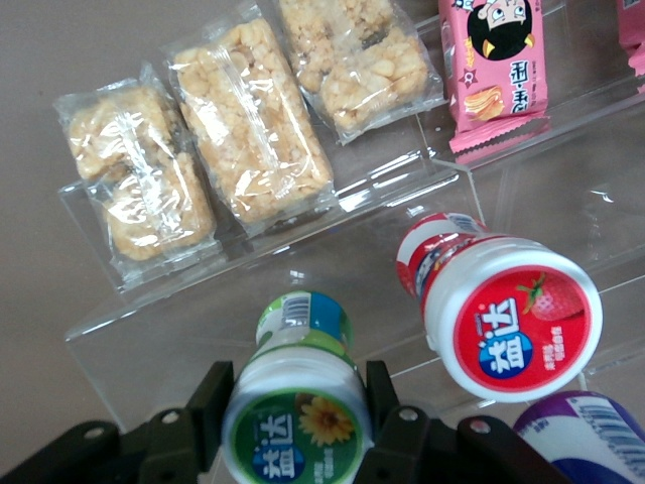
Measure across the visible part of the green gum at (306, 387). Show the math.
Actual size ≈ 4.5 cm
Endpoints: (234, 387), (363, 387)
Size in the image = 363 − 234 = 129 px
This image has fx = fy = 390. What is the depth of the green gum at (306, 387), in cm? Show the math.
Distance = focal length × actual size ÷ size in the image = 390 × 4.5 ÷ 129 = 13.6 cm
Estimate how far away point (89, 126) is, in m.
0.223
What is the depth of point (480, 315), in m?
0.125
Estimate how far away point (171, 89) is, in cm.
24.8
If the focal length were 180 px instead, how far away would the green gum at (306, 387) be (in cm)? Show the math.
Distance = focal length × actual size ÷ size in the image = 180 × 4.5 ÷ 129 = 6.3 cm
